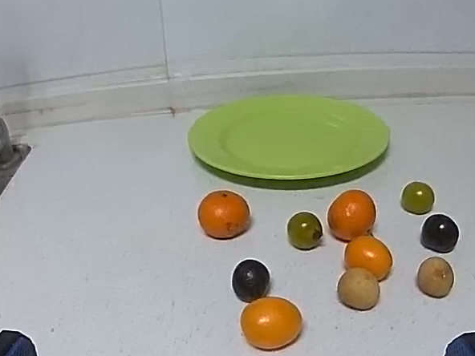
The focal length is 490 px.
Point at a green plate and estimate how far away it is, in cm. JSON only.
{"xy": [261, 138], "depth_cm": 56.1}
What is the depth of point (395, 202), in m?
0.438
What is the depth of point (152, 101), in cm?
65.9
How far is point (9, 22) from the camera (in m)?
0.596
